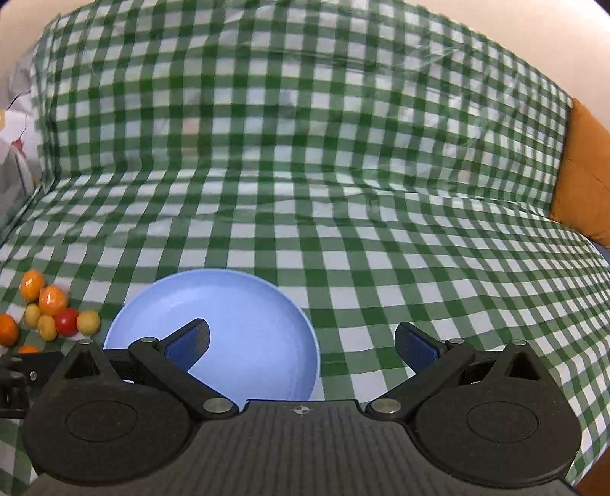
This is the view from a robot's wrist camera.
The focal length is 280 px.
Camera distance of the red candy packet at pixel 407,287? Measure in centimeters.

not found

